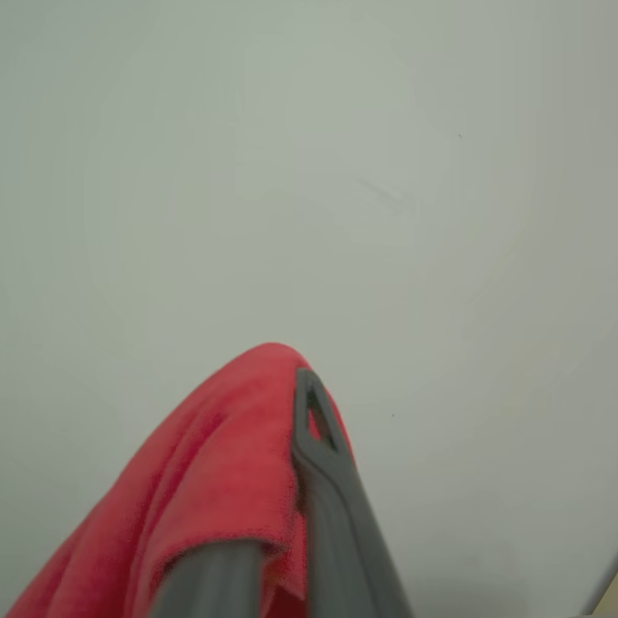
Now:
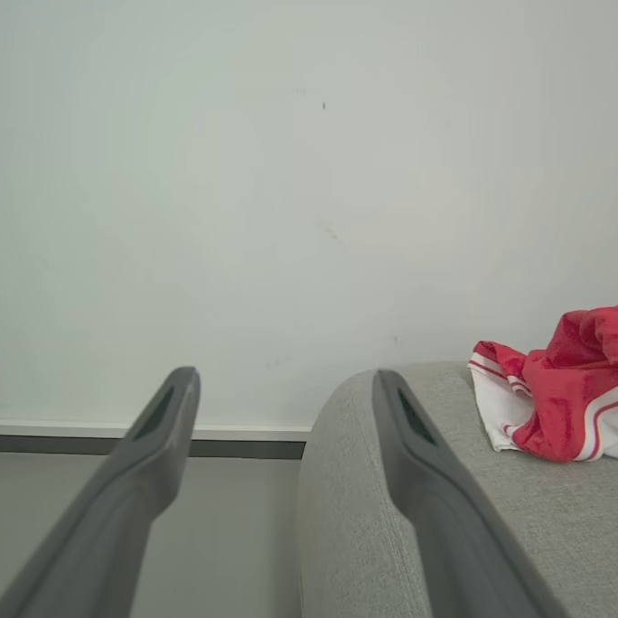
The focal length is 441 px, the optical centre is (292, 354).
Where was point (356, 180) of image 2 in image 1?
[84, 400]
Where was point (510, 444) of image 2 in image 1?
out of view
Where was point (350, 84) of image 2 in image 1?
[87, 295]
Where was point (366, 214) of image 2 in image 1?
[94, 441]
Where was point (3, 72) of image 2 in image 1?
out of view
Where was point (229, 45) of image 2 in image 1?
out of view
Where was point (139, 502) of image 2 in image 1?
on the gripper
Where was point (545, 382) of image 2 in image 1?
out of view
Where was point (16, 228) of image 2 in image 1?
out of view
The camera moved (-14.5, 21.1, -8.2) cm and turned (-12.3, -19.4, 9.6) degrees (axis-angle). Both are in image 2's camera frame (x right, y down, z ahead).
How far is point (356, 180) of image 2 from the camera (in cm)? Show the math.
In image 1: (84, 400)
Lens distortion: small
Corrected for the turn = (84, 400) rotated by (12.3, 19.4, -9.6) degrees = (249, 324)
Parallax in y = 324 - 180 = 144 px
Pixels from centre = 324 - 354 = -30 px
Depth = (focal length * move down - pixels from centre * move ahead) / parallax = (441 * 21.1 - (-30) * (-8.2)) / 144 = (9305.1 - 246) / 144 = 9059.1 / 144 = 62.9 cm
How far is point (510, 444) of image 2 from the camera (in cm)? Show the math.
In image 1: out of view, so can't triangulate
Estimated depth ~ 33.3 cm
